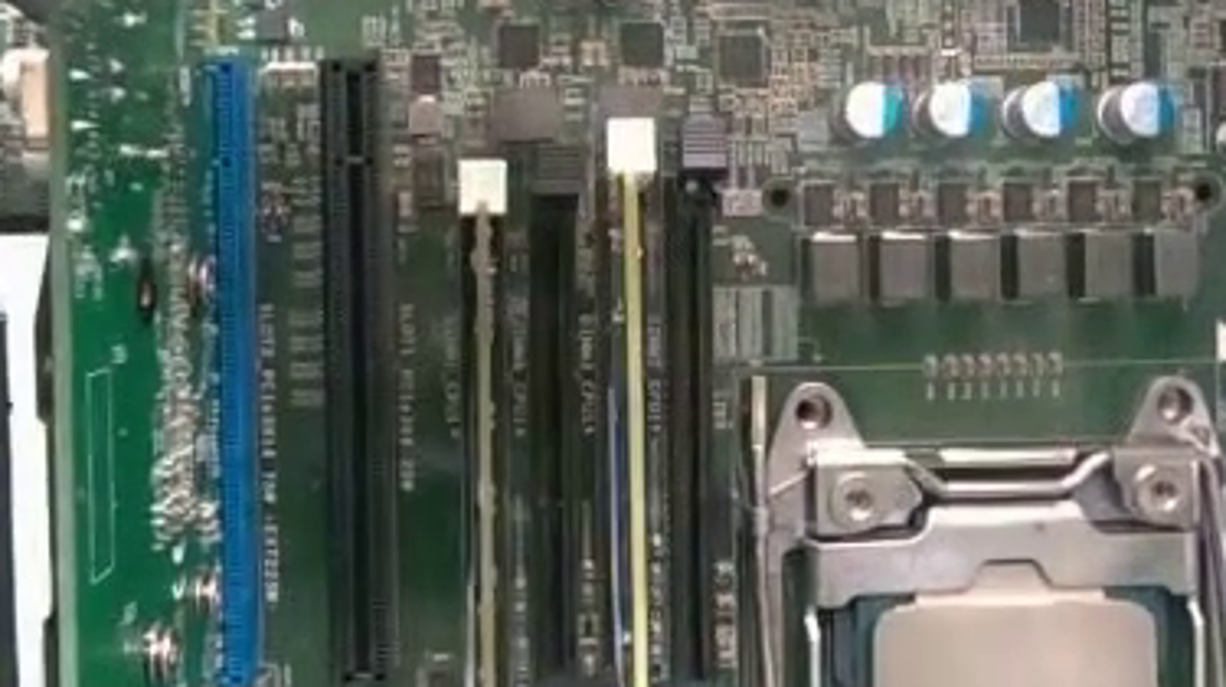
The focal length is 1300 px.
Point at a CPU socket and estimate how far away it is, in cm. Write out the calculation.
Location: (1015, 662)
Endpoints: (764, 645), (1212, 637)
Apparent size = sqrt((1212 - 764)**2 + (645 - 637)**2) = 448 px
Physical size ~ 6.8 cm
Depth = focal length * physical size / apparent size = 1300 * 6.8 / 448 = 19.7 cm
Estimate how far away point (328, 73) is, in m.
0.184
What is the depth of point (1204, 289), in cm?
19.9
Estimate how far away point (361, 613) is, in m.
0.185
